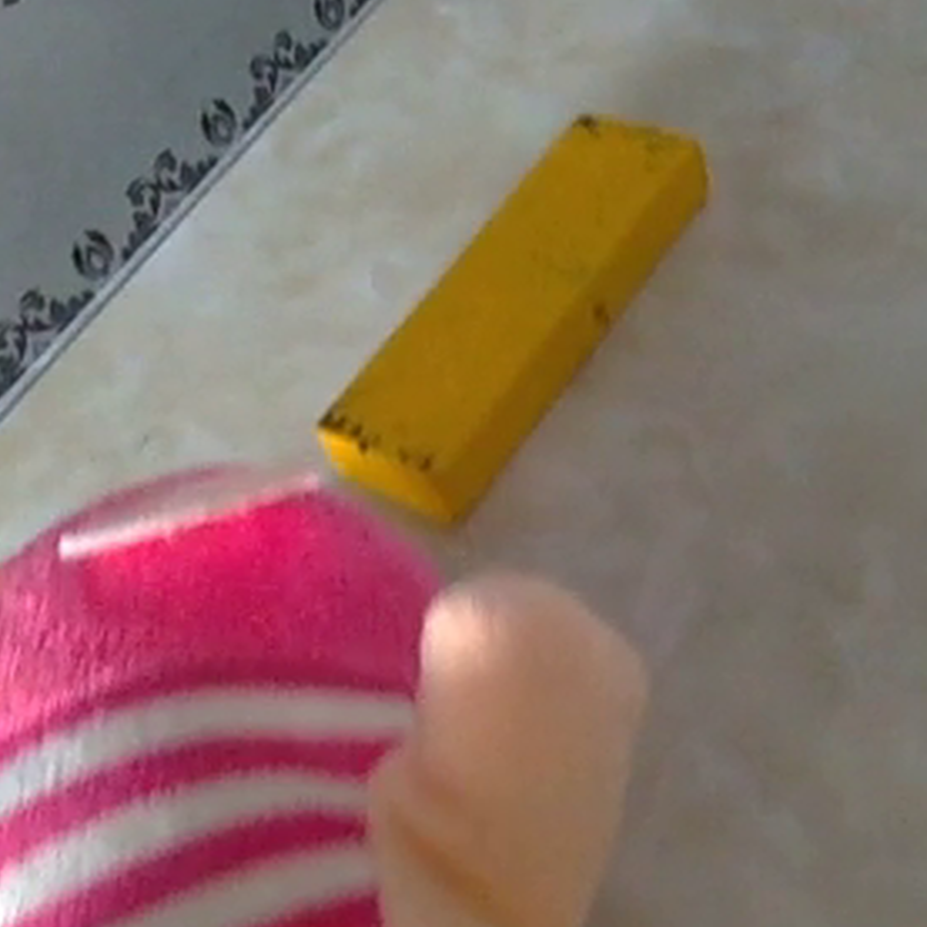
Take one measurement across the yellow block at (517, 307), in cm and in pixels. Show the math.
True size ≈ 3.2 cm
Edges: (456, 261), (587, 361)
Size in the image = sqrt((587 - 456)^2 + (361 - 261)^2) = 165 px
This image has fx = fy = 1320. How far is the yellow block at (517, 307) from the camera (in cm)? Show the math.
Depth = focal length * true size / size in the image = 1320 * 3.2 / 165 = 25.6 cm
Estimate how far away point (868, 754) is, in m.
0.187
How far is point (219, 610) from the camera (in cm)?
15.0
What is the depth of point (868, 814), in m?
0.182
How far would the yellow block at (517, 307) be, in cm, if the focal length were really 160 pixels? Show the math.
Depth = focal length * true size / size in the image = 160 * 3.2 / 165 = 3.1 cm
